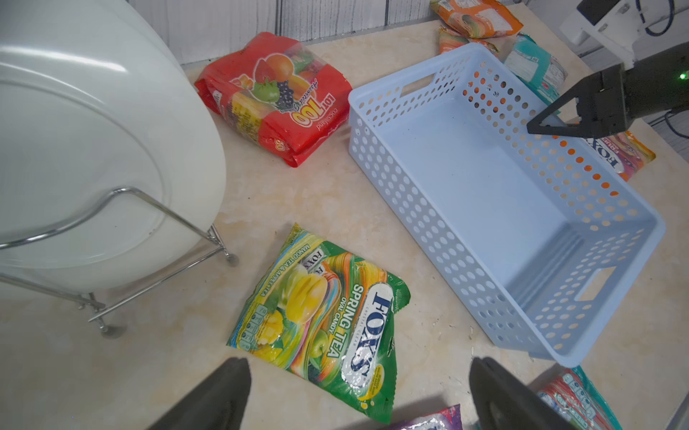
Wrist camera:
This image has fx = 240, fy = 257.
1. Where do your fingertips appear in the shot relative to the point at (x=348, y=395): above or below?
Above.
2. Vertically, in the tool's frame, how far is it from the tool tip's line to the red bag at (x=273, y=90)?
Up by 9.4 cm.
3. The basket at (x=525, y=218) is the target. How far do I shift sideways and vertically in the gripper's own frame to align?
Right by 24.9 cm and down by 5.9 cm.
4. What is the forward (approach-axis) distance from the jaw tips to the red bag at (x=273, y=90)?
27.6 cm.
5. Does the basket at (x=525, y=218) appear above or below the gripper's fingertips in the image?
Above.
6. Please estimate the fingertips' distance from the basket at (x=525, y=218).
35.9 cm.
